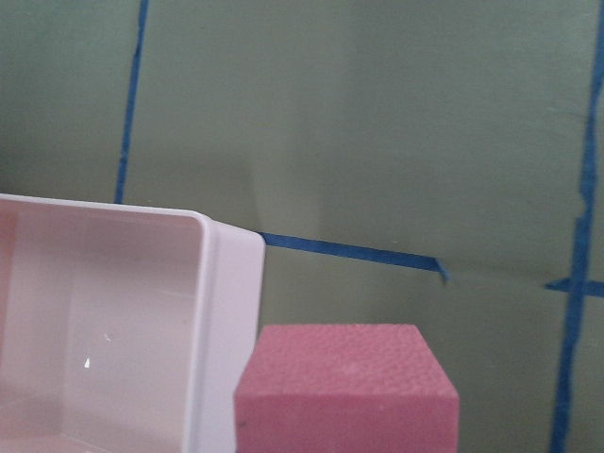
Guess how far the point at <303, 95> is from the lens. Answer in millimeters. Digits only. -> 373
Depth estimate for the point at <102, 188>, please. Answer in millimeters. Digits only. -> 447
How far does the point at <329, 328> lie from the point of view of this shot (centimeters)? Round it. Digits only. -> 12
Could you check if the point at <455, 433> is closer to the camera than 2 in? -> no
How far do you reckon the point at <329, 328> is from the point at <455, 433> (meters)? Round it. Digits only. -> 0.04
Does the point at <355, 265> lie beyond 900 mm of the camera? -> no
